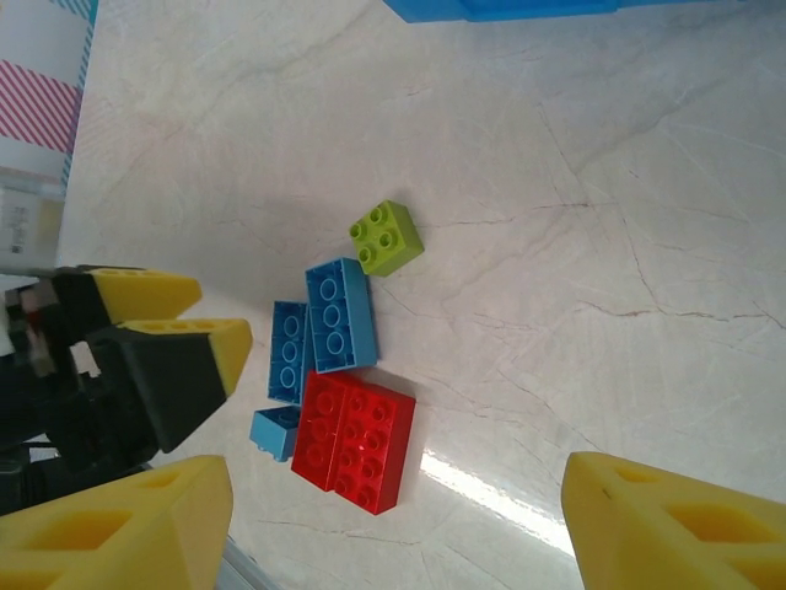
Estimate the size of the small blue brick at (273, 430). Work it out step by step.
Actual size ≈ 3.0 cm
Edge pixels: (270, 453), (277, 407)
Apparent size = √((277 - 270)² + (453 - 407)²) = 47 px
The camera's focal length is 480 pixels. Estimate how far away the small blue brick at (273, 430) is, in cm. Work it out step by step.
Distance from the camera = focal length · actual size / apparent size = 480 · 3.0 / 47 = 30.6 cm
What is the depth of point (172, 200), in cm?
44.2
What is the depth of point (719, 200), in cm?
19.1
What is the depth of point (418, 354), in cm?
27.1
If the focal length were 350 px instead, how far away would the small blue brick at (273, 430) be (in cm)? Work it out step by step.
Distance from the camera = focal length · actual size / apparent size = 350 · 3.0 / 47 = 22.3 cm
